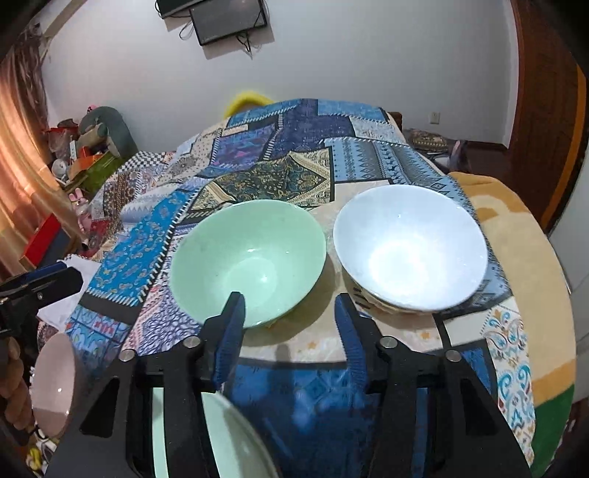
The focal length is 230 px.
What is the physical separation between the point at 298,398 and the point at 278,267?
0.410 ft

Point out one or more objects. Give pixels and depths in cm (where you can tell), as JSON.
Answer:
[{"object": "white bowl", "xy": [410, 246], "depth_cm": 21.0}, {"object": "pale green bowl", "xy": [248, 261], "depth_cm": 24.1}, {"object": "pale green plate", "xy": [228, 437]}, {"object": "pink dish", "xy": [55, 382]}]

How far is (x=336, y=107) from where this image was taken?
1.760 feet

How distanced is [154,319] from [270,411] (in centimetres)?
16.9

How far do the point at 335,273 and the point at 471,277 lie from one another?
0.125 m

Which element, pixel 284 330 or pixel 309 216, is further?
pixel 309 216

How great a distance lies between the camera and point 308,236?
200 millimetres

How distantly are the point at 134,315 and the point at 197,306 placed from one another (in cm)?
14.0

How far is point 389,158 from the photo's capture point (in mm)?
356

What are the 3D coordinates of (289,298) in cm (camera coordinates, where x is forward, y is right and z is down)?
(19.0, 0.1, 4.6)

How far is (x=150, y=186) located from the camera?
692 millimetres

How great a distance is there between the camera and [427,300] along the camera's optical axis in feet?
0.541

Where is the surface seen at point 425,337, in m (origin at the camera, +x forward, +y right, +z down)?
(0.141, 0.105, 0.071)

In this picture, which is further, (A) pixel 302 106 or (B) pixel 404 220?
(A) pixel 302 106

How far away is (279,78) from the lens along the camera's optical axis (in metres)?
1.050

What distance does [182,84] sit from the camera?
40.15 inches

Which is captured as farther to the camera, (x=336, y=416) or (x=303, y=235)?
(x=303, y=235)

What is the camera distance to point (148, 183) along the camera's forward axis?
72.0 centimetres
